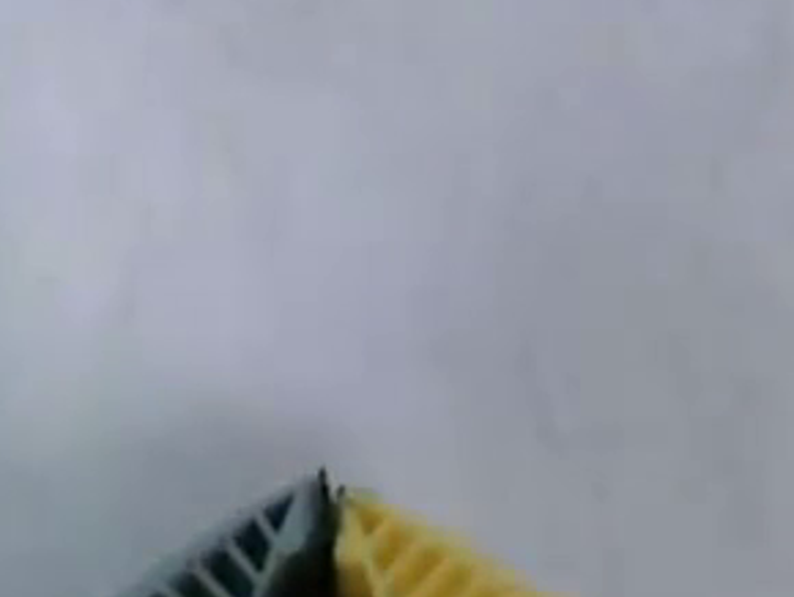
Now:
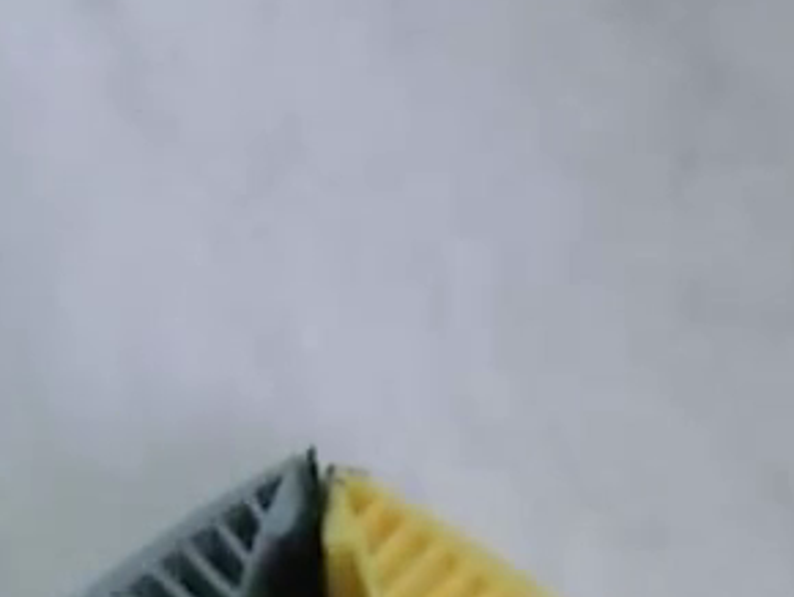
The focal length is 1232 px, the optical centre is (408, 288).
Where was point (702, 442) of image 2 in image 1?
[663, 409]
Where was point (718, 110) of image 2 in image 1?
[774, 92]
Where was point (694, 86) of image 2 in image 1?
[758, 60]
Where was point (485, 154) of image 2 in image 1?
[532, 59]
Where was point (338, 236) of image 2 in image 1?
[355, 93]
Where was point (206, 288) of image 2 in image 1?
[200, 102]
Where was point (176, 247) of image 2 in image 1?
[178, 48]
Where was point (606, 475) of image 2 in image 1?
[561, 414]
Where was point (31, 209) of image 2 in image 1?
out of view
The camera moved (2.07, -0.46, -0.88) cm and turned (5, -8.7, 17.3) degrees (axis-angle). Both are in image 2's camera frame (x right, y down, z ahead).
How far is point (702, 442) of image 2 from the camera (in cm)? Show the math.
In image 1: (663, 409)
Lens distortion: small
Corrected for the turn = (663, 409) rotated by (-5, 8.7, -17.3) degrees = (910, 410)
Disparity in x = 910 − 702 = 208 px
Pixels from centre = 910 − 408 = 502 px
Depth = (focal length × move right − pixels from centre × move ahead) / disparity = (1232 × 2.07 − 502 × (-0.88)) / 208 = (2550.24 − (-441.76)) / 208 = 2992 / 208 = 14.4 cm
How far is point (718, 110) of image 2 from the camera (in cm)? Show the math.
In image 1: (774, 92)
Lens distortion: small
Corrected for the turn = (774, 92) rotated by (-5, 8.7, -17.3) degrees = (915, 60)
Disparity in x = 915 − 718 = 197 px
Pixels from centre = 915 − 408 = 507 px
Depth = (focal length × move right − pixels from centre × move ahead) / disparity = (1232 × 2.07 − 507 × (-0.88)) / 197 = (2550.24 − (-446.16)) / 197 = 2996.4 / 197 = 15.2 cm
